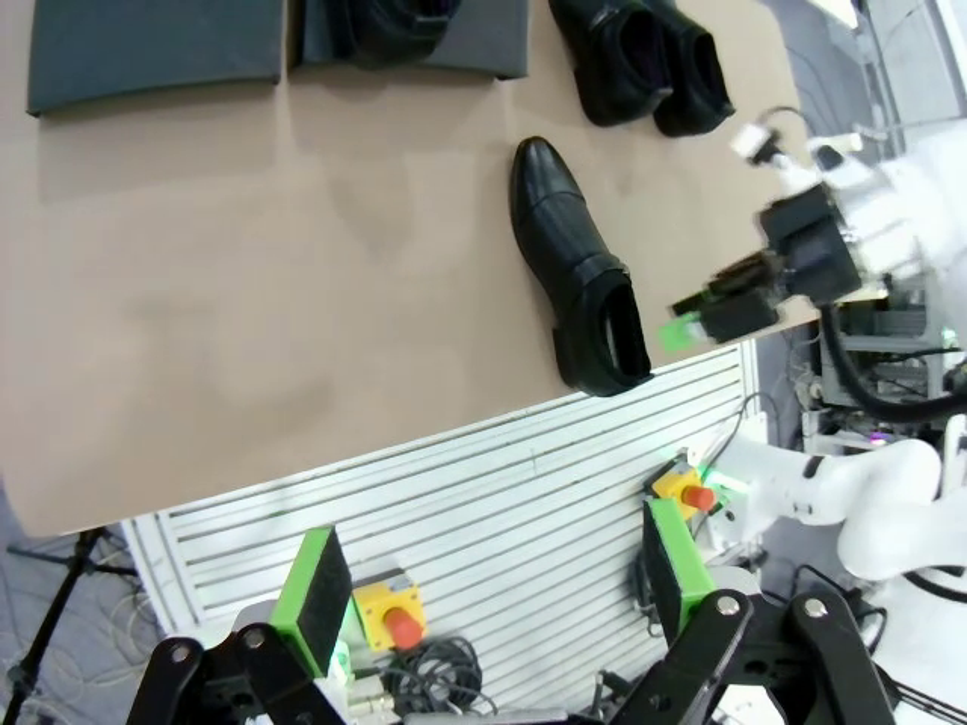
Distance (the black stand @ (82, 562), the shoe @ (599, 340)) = 93.4 cm
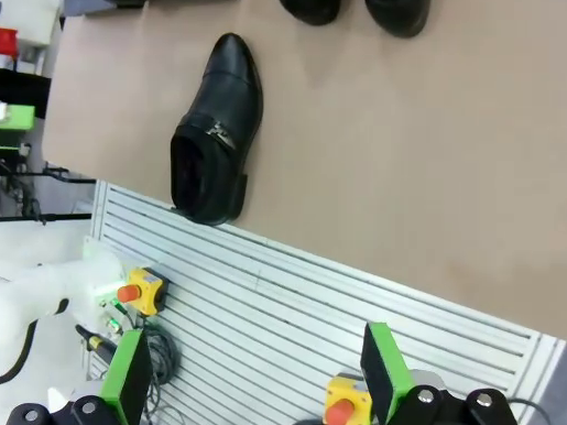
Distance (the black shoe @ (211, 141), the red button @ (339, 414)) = 43.4 cm
